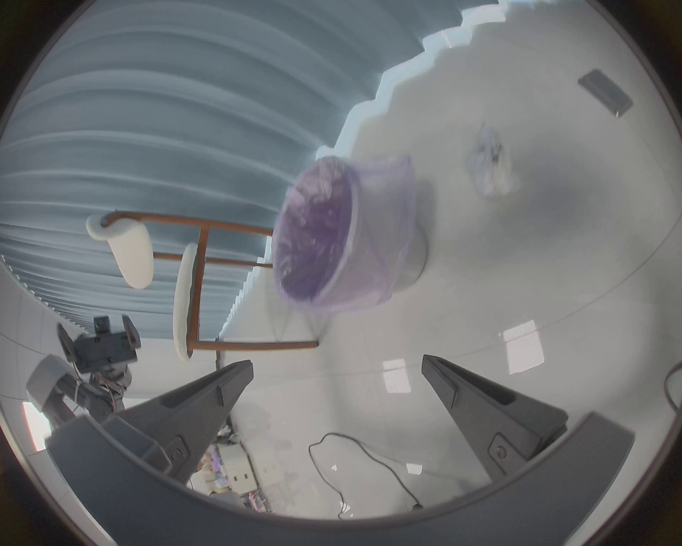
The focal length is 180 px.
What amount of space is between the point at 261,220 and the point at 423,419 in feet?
3.273

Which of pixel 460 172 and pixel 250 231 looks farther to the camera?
pixel 250 231

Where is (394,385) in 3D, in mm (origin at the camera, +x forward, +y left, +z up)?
(373, -126, -259)

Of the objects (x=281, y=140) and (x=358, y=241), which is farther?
(x=281, y=140)

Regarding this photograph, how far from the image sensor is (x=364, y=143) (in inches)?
19.62

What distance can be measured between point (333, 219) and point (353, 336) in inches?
12.62

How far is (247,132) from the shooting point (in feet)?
1.620

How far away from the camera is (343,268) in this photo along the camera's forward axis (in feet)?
0.600

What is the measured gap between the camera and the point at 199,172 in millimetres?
541

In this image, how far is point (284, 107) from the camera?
0.426 m

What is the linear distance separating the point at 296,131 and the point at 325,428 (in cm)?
107.1

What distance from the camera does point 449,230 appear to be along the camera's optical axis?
317 millimetres

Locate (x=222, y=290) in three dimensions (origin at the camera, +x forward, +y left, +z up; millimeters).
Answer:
(1422, 1018, -156)

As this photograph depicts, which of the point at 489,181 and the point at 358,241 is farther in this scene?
the point at 489,181

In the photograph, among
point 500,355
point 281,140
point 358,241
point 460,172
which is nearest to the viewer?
point 358,241

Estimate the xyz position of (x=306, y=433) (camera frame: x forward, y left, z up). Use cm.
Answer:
(63.5, 14.8, -70.0)

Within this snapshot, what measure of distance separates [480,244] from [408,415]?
38.7 cm

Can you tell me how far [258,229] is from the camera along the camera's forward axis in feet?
2.036

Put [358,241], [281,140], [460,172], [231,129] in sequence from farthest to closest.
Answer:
[281,140]
[231,129]
[460,172]
[358,241]

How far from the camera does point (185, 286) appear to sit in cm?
39.3

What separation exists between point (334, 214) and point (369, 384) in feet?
1.360

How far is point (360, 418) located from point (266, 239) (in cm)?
99.1

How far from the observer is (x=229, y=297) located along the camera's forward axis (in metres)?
1.609
